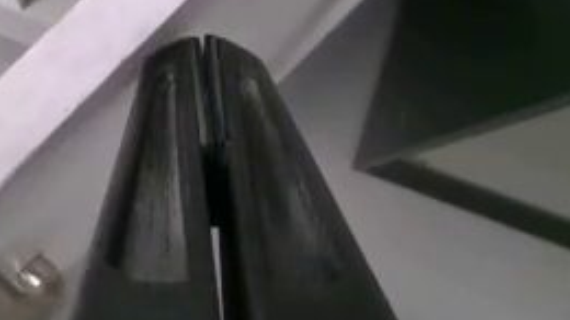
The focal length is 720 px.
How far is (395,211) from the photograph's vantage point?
0.990 metres

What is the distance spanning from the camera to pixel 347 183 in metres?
0.983

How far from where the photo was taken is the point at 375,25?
101.8 centimetres

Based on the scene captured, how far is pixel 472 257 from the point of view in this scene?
1.002 m

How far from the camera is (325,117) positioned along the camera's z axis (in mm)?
1007

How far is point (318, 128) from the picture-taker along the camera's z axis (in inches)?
39.98

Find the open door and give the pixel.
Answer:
(110, 104)

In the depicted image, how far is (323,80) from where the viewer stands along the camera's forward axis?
1.006 meters

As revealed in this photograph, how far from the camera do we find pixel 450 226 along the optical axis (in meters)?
1.001

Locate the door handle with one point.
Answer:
(3, 290)
